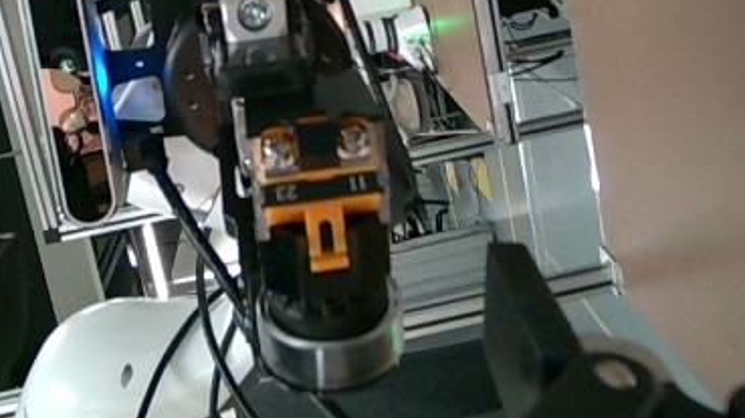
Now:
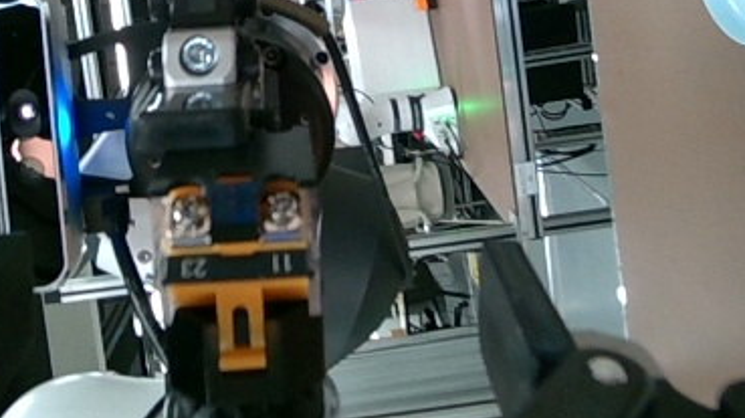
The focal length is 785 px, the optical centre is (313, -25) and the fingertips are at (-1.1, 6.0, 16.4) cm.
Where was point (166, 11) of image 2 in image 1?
out of view
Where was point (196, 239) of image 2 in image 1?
[286, 169]
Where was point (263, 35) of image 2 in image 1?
out of view
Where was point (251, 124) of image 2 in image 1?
[312, 70]
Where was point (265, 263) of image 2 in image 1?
[344, 184]
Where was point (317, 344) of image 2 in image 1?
[385, 245]
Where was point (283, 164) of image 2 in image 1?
[347, 103]
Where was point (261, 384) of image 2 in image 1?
[343, 280]
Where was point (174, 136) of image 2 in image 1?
[252, 85]
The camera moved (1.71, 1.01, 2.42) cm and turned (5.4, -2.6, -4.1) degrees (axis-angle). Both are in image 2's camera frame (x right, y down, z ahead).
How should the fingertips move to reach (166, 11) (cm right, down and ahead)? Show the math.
In image 1: out of view, so can't triangulate
Estimated depth ≈ 19.8 cm
Right of the camera = (x − centre x) × depth ÷ focal length = (166 − 313) × 19.8 ÷ 785 = -3.7 cm
Down from the camera = (y − centre y) × depth ÷ focal length = (11 − (-25)) × 19.8 ÷ 785 = 0.9 cm
From the fingertips = (right, down, depth) − fingertips = (-3.7, 0.9, 19.8) − (-1.1, 6.0, 16.4) = (-2.6, -5.1, 3.4) cm
Is that point where the fingertips would close? no
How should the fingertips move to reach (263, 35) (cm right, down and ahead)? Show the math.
In image 1: out of view, so can't triangulate
Estimated depth ≈ 23.3 cm
Right of the camera = (x − centre x) × depth ÷ focal length = (263 − 313) × 23.3 ÷ 785 = -1.5 cm
Down from the camera = (y − centre y) × depth ÷ focal length = (35 − (-25)) × 23.3 ÷ 785 = 1.8 cm
From the fingertips = (right, down, depth) − fingertips = (-1.5, 1.8, 23.3) − (-1.1, 6.0, 16.4) = (-0.4, -4.2, 6.9) cm
Is that point where the fingertips would close? no
